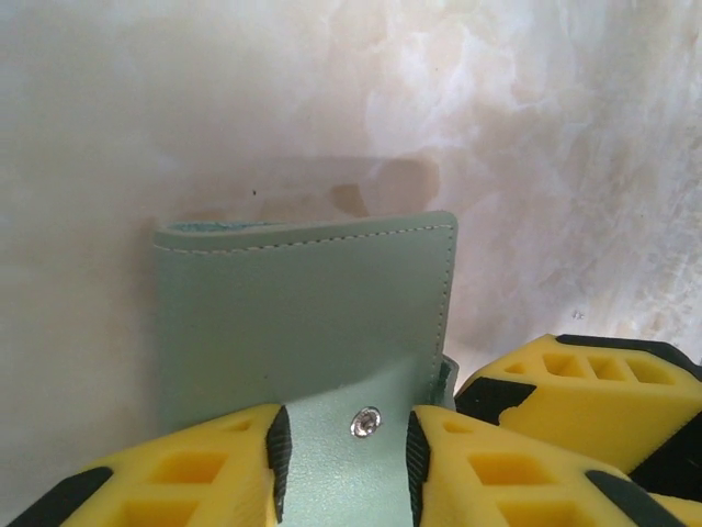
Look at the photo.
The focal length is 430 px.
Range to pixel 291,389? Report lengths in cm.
9.2 cm
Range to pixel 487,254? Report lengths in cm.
15.5 cm
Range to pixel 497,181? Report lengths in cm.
14.6 cm
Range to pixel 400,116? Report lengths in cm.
11.1 cm
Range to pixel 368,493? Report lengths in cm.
11.6 cm
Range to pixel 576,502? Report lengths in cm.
5.6 cm
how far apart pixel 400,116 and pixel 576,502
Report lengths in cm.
9.0 cm
